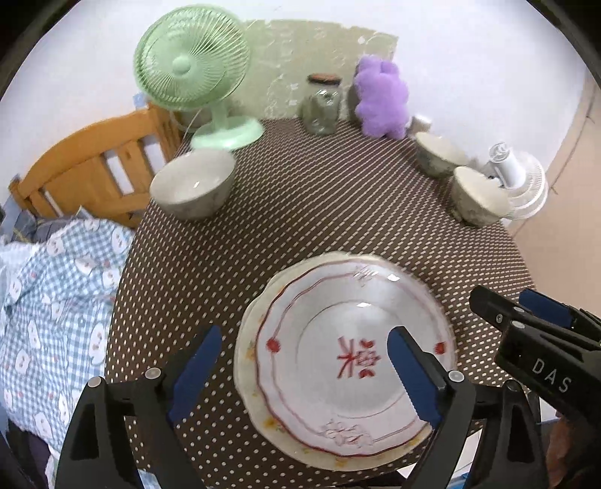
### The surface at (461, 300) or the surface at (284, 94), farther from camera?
surface at (284, 94)

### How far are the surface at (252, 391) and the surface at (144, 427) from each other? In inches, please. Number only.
5.2

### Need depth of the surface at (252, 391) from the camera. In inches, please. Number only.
6.4

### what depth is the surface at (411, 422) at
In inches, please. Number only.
5.6

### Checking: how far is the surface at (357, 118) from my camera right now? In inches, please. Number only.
21.2

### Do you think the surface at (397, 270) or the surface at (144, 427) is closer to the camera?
surface at (144, 427)

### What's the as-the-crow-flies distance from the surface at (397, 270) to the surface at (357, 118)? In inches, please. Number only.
20.5

